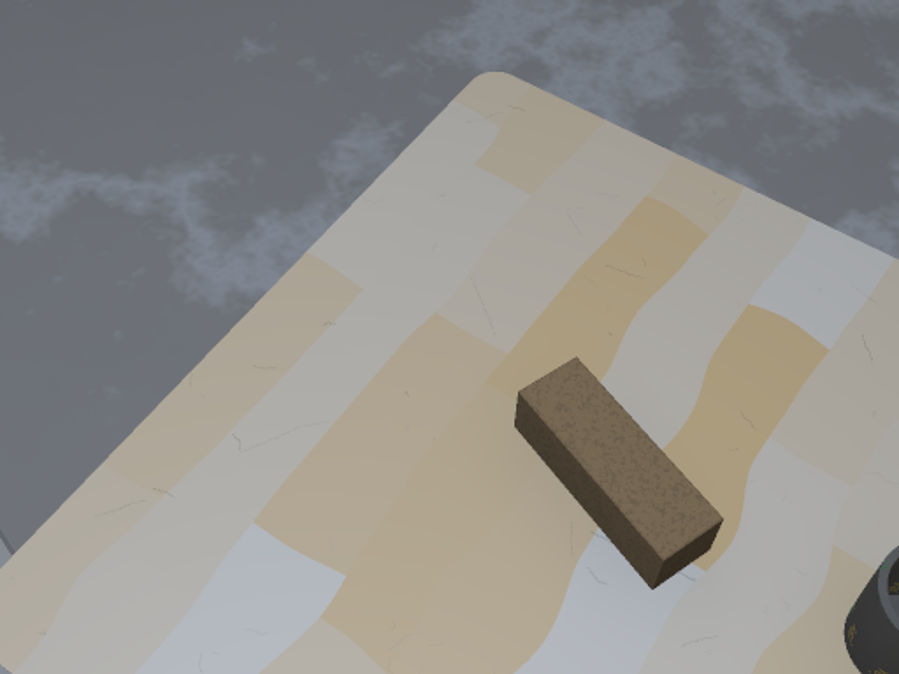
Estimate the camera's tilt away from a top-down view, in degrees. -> 35
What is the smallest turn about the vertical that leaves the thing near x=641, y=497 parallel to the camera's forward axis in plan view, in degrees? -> 36
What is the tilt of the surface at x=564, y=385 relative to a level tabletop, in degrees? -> 0
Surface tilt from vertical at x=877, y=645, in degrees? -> 1
